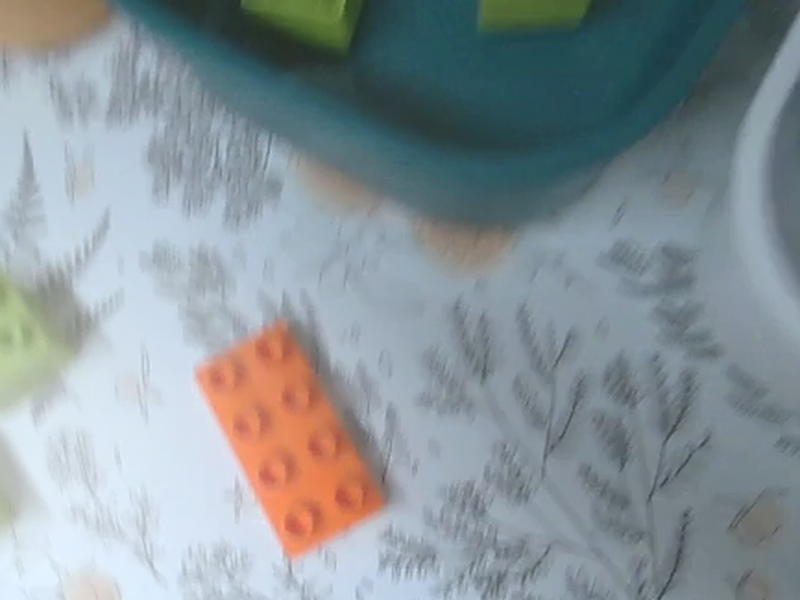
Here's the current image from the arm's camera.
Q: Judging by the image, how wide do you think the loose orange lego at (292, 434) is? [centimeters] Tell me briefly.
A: Approximately 3.3 centimetres.
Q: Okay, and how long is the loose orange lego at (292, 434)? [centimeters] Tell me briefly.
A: I'd put the loose orange lego at (292, 434) at 6.3 centimetres.
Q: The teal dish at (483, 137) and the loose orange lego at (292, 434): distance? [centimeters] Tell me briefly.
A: It comes to 10.8 centimetres.
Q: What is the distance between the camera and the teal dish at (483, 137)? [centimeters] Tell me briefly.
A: It's about 22.0 centimetres away.
